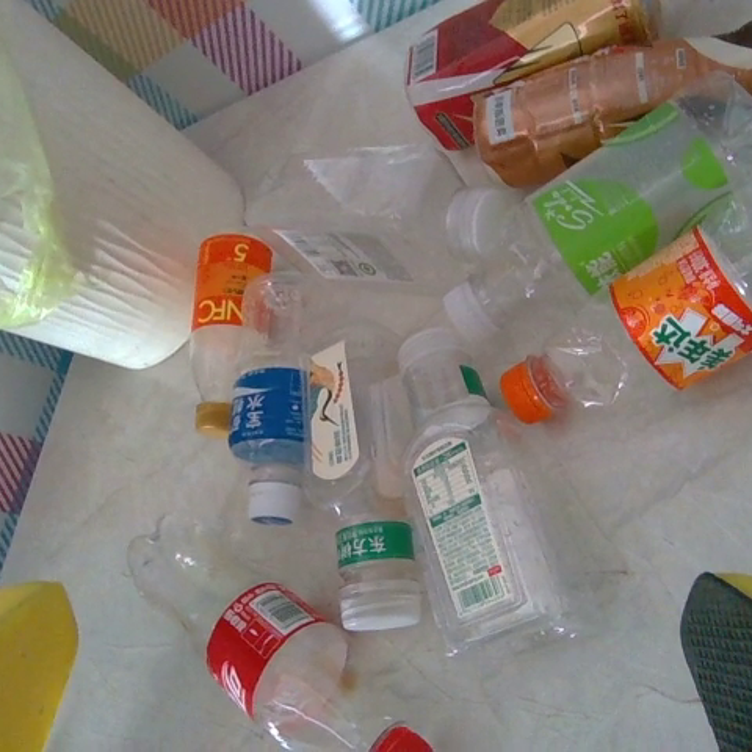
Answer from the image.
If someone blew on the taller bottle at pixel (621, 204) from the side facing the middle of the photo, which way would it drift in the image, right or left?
Right
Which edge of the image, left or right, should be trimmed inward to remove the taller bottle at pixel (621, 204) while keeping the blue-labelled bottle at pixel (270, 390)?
Right
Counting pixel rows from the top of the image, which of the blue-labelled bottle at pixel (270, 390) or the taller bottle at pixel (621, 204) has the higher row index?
The blue-labelled bottle
